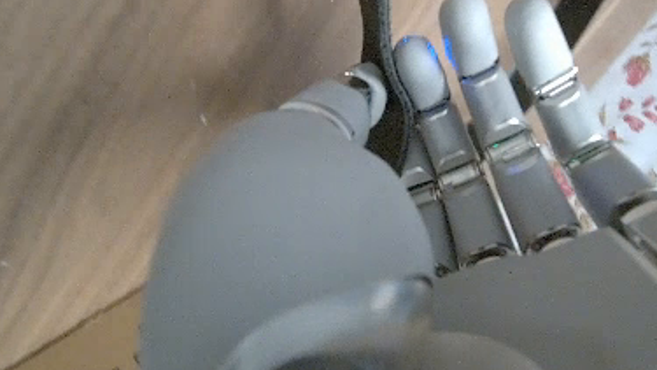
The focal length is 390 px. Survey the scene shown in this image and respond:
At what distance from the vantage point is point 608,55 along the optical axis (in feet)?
1.528

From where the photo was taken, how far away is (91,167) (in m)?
0.179

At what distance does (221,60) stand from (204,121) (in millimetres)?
30

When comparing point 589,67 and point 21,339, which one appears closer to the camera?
point 21,339

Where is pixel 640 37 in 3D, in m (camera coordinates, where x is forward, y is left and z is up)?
(0.488, -0.456, 0.198)

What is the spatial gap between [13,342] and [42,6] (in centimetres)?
15.9

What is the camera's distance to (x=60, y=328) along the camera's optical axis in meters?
0.233

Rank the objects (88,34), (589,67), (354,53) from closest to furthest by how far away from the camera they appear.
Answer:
(88,34)
(354,53)
(589,67)

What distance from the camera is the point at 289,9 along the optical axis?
0.577 feet

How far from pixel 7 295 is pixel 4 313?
0.011 m

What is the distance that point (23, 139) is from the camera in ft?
0.520

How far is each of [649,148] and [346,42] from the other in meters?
0.506

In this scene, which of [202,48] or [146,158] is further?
[146,158]

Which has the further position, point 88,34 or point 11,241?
point 11,241

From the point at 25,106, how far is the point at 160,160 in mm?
53

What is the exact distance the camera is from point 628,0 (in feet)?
1.273

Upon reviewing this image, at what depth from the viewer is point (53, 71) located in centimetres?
14.8

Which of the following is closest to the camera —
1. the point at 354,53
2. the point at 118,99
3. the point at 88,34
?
the point at 88,34

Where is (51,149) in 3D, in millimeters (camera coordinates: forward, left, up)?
(166, 100, 13)

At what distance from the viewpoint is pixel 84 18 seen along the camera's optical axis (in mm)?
141

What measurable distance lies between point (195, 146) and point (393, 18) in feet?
0.397

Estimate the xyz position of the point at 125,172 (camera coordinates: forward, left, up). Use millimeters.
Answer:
(189, 86, 6)

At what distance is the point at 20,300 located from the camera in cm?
20.7
